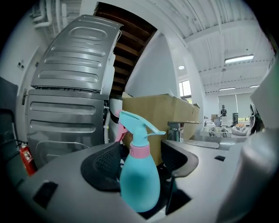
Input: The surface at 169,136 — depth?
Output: About 198 millimetres
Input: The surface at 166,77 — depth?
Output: About 875 millimetres
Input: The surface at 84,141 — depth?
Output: About 260 millimetres
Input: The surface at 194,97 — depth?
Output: About 1189 millimetres
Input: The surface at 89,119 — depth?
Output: About 284 millimetres
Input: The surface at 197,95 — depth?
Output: About 1131 millimetres
